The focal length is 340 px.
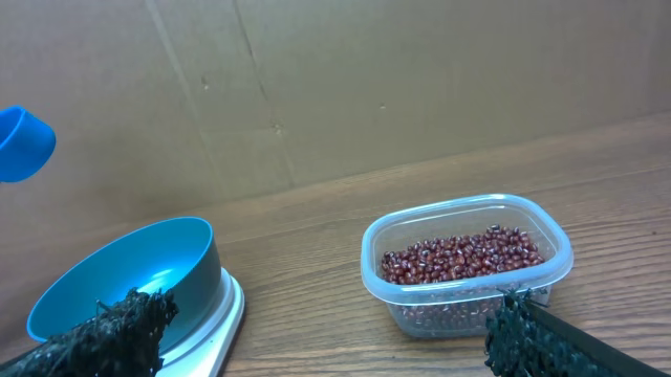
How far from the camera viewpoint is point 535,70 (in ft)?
1.753

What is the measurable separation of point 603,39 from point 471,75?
19.3 centimetres

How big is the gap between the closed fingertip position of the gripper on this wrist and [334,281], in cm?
30.2

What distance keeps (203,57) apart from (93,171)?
347 millimetres

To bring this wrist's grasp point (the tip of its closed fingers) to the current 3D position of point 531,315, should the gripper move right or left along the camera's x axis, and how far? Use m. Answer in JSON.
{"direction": "right", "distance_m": 0.047}

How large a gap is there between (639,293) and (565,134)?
361 millimetres

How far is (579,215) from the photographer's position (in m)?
0.378

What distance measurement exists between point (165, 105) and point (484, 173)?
1.841 feet

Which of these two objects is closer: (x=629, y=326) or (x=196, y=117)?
(x=629, y=326)

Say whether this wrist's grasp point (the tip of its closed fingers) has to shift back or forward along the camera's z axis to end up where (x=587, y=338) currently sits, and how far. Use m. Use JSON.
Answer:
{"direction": "back", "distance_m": 0.028}

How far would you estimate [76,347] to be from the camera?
0.206 ft

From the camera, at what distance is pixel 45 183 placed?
2.331ft

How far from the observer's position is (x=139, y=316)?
0.267 feet

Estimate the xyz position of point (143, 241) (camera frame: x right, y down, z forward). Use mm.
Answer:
(-223, 64, 397)

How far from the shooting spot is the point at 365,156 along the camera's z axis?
2.038 feet

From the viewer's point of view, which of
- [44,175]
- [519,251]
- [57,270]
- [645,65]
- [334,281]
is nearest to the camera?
[519,251]

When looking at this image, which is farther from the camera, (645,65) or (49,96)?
(49,96)

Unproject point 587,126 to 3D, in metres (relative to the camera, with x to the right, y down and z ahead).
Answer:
(0.426, -0.101, 0.562)

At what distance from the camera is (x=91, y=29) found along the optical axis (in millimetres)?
573

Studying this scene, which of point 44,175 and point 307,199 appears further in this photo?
point 44,175

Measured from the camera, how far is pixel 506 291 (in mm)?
235

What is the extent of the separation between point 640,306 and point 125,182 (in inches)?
31.41

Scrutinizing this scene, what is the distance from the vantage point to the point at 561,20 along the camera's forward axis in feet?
1.645

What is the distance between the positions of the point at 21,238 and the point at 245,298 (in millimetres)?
721

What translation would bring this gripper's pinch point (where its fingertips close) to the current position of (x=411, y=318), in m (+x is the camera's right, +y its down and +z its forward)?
(0.064, 0.073, 0.181)

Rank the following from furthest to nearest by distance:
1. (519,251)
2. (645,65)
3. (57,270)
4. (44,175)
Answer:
(44,175), (57,270), (645,65), (519,251)

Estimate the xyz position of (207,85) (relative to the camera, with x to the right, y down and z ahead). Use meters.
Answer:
(-0.220, -0.178, 0.595)
